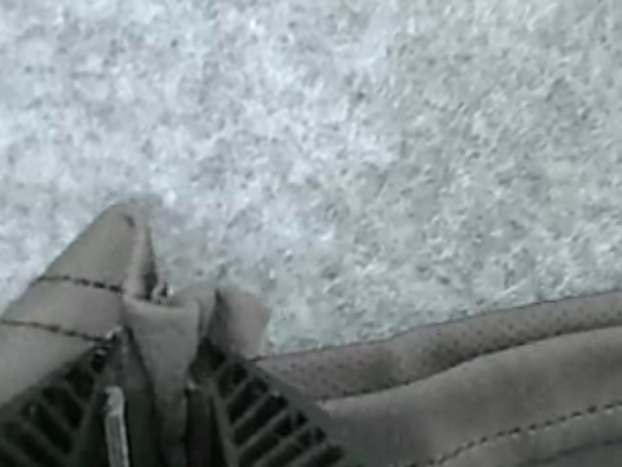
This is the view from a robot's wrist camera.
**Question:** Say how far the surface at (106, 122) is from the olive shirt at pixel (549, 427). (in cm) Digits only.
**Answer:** 7.9

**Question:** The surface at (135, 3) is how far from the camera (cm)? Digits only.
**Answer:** 12.0

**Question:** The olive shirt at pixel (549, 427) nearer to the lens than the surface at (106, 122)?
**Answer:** no

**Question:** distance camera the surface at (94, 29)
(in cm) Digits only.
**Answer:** 11.9

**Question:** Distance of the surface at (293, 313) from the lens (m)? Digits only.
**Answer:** 0.134

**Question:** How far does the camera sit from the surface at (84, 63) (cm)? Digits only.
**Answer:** 11.9

